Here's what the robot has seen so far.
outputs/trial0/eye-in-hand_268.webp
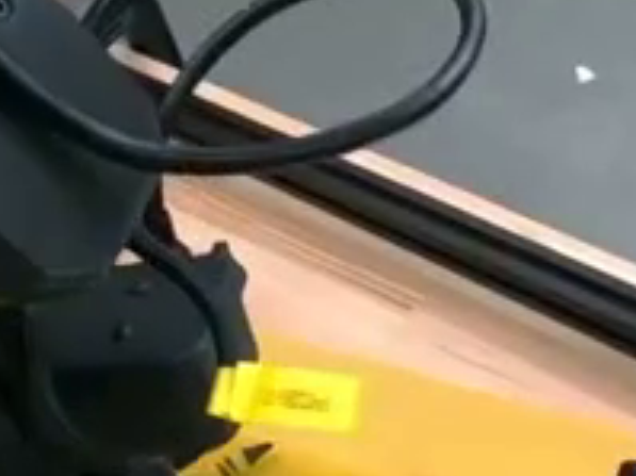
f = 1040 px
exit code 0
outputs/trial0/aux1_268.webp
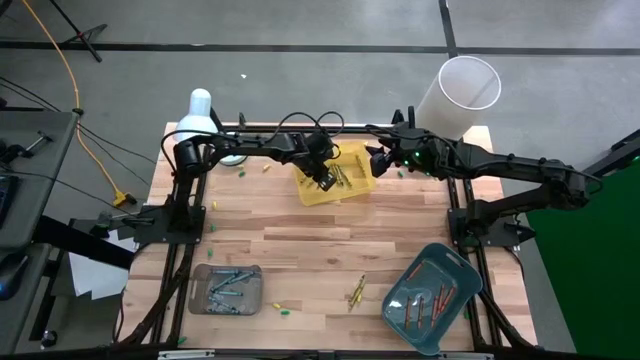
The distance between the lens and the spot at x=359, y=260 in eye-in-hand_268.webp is 490 mm.
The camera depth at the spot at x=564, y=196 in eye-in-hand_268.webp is 1647 mm.
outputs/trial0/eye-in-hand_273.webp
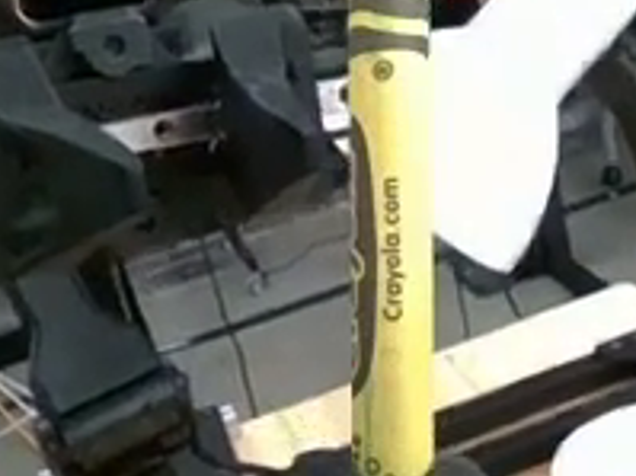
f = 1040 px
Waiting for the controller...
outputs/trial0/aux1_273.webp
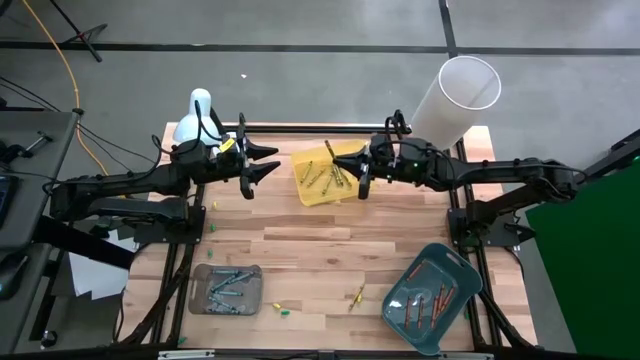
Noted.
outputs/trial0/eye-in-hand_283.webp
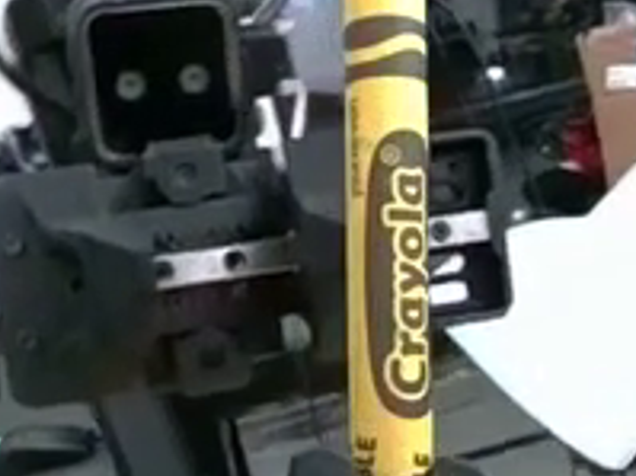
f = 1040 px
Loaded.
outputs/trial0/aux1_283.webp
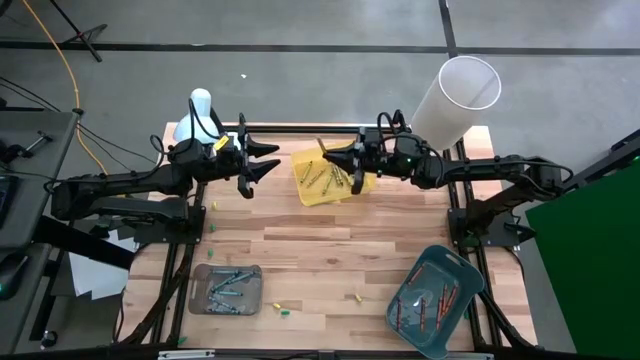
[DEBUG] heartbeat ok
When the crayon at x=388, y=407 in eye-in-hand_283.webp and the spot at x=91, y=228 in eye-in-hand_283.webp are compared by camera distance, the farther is the spot at x=91, y=228 in eye-in-hand_283.webp.
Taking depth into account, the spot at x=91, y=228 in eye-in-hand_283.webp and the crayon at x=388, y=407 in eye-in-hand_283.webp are 168 mm apart.
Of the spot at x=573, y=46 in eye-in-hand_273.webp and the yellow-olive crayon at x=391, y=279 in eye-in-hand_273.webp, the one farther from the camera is the spot at x=573, y=46 in eye-in-hand_273.webp.
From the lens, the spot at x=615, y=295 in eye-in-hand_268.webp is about 434 mm away.
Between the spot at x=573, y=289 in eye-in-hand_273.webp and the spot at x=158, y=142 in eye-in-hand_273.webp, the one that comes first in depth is the spot at x=158, y=142 in eye-in-hand_273.webp.
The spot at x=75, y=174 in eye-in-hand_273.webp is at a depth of 244 mm.
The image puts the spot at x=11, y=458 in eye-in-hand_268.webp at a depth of 261 mm.
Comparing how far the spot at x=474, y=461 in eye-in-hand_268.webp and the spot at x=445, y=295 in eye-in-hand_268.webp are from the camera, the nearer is the spot at x=474, y=461 in eye-in-hand_268.webp.
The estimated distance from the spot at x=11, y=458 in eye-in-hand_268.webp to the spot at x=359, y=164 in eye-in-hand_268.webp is 287 mm.
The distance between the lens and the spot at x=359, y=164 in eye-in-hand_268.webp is 515 mm.
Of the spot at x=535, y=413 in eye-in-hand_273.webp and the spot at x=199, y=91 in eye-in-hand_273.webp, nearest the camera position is the spot at x=199, y=91 in eye-in-hand_273.webp.
